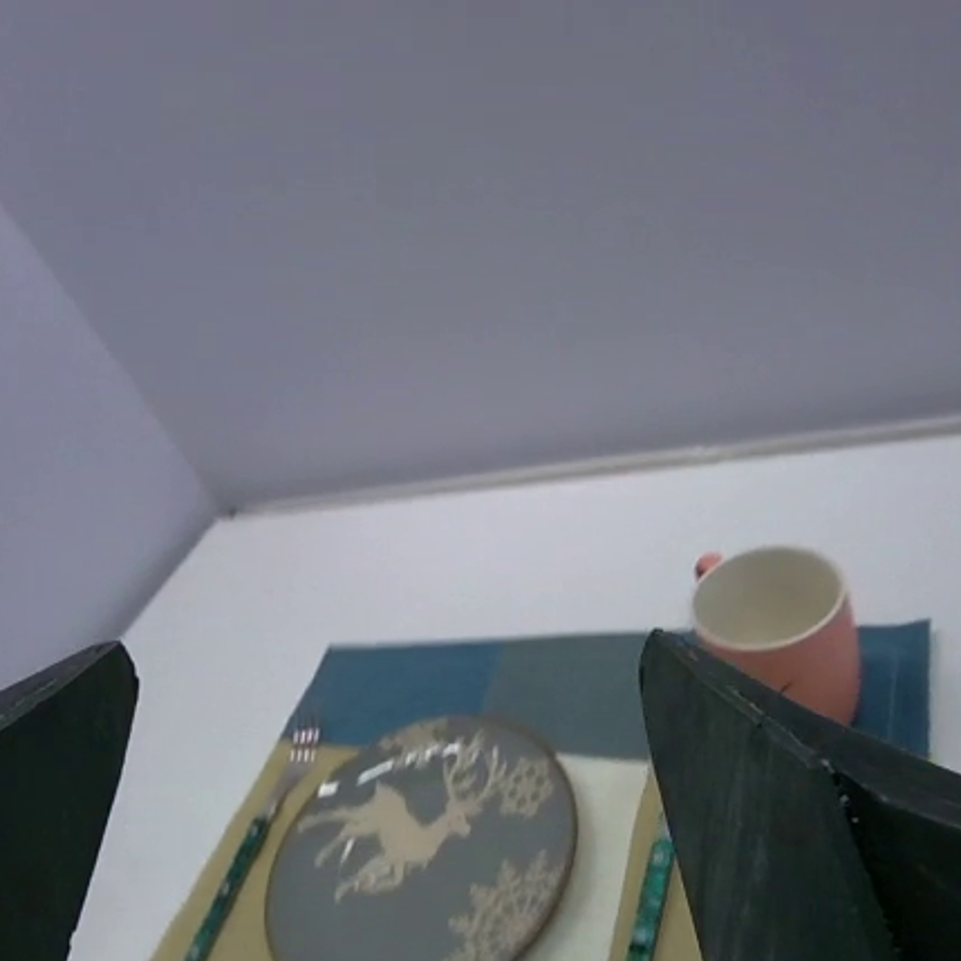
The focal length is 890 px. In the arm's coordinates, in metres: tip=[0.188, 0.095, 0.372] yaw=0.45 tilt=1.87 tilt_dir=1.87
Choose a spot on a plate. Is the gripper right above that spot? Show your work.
Plate: pixel (424, 861)
Going straight down, the gripper lands: below the picture
Offset right in the picture ≈ -0.150 m
Offset up in the picture ≈ 0.259 m
Picture right, in the arm's axes = (cos(yaw), sin(yaw)) = (cos(0.45), sin(0.45)) = (0.900, 0.435)
Picture up, in the arm's axes = (-sin(yaw), cos(yaw)) = (-0.435, 0.900)
Move = offset right × picture right + offset up × picture up = -0.150 × (0.900, 0.435) + 0.259 × (-0.435, 0.900) = (-0.248, 0.168) m
New position = tip + move = (0.188, 0.095) + (-0.248, 0.168) = (-0.060, 0.263) m
Length of the move = √((-0.248)² + 0.168²) = 0.300 m
Lined up (within 0.02 m)? 0.300 ≥ 0.02, so no
